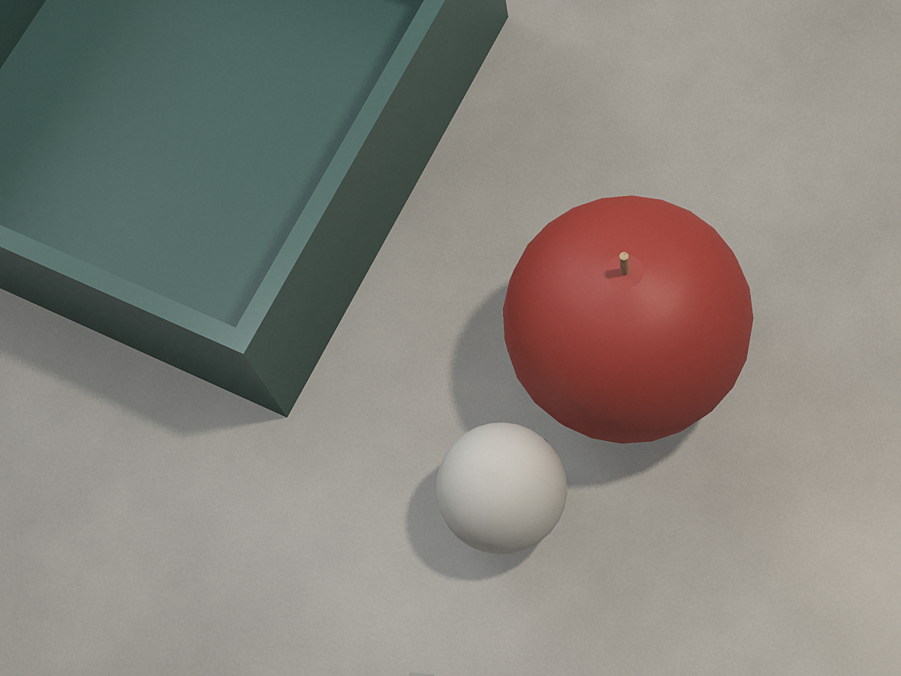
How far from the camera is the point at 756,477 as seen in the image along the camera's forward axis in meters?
0.463

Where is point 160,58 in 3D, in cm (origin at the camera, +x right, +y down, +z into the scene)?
(-10.7, -10.3, 54.8)

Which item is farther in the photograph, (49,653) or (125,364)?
(125,364)

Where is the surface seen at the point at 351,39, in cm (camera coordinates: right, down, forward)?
(-3.6, -10.9, 54.1)

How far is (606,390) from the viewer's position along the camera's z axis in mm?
422

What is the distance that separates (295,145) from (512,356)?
132 mm

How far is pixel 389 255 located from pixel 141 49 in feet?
0.423

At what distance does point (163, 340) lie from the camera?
0.474 metres

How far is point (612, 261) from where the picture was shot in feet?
1.383

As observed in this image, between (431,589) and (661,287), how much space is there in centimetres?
12.2

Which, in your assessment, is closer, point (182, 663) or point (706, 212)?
point (182, 663)

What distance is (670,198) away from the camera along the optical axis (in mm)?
504

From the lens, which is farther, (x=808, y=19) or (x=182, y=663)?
(x=808, y=19)

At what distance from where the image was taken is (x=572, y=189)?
1.672 feet

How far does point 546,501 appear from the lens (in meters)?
0.436

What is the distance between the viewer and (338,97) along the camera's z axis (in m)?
0.532

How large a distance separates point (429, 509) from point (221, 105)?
171 millimetres

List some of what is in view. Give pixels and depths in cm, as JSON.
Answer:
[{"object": "ball", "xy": [501, 488], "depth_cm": 43.2}]
